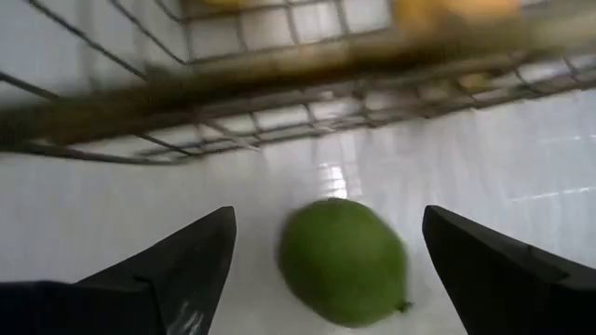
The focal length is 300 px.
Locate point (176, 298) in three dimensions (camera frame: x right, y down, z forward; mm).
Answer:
(-28, 29, 67)

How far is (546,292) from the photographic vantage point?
0.192ft

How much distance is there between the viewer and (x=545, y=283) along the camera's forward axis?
0.058m

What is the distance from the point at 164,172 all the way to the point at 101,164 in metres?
0.034

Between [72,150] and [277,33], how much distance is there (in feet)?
0.425

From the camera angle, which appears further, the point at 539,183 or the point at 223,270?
the point at 539,183

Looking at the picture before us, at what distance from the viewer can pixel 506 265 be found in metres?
0.068

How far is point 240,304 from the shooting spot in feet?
0.472

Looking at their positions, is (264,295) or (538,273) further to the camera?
(264,295)

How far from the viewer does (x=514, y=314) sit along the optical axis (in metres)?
0.066

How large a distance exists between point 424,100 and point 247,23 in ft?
0.368

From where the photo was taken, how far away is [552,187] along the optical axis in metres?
0.158

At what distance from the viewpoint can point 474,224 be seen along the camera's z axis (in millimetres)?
87

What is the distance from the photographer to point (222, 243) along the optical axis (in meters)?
0.092

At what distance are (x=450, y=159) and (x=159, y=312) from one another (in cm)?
15.3

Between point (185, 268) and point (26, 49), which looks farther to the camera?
point (26, 49)

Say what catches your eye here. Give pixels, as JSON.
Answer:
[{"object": "green lime", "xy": [345, 261]}]

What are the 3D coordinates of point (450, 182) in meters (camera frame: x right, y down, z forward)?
(0.080, 0.007, 0.159)
